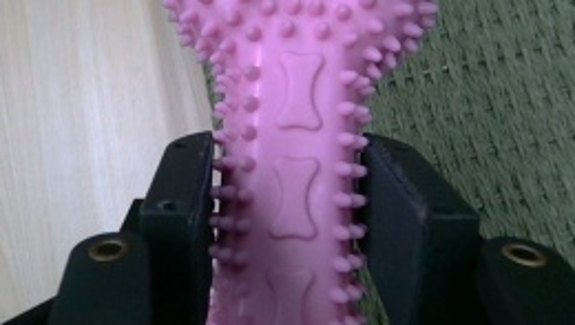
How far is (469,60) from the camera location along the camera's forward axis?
0.917 ft

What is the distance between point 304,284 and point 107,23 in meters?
0.28

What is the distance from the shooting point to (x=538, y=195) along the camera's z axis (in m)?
0.26

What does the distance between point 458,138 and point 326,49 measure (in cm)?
19.8

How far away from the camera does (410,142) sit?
0.27m

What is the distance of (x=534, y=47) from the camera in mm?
279

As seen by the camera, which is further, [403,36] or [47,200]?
[47,200]

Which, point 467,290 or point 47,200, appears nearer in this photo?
point 467,290

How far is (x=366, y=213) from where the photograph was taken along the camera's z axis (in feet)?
0.30

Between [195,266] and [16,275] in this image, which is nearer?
[195,266]

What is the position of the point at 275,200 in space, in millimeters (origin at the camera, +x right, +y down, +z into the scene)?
(-2, 7, 88)

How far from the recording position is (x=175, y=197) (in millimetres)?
74

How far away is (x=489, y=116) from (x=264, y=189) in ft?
0.72

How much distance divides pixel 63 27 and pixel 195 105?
111 mm

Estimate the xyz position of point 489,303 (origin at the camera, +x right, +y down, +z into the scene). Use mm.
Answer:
(26, 18, 65)

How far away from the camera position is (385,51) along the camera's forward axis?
3.81 inches

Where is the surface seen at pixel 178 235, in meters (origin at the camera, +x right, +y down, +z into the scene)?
(-0.016, 0.011, 0.070)

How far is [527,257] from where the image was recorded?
71mm

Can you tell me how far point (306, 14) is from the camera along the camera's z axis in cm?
9.3

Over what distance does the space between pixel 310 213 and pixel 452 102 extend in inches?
8.33

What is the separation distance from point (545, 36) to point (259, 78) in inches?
9.68

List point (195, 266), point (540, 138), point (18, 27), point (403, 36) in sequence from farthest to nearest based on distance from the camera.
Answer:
point (18, 27) > point (540, 138) > point (403, 36) > point (195, 266)

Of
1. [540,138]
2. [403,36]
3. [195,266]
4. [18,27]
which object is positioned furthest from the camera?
[18,27]
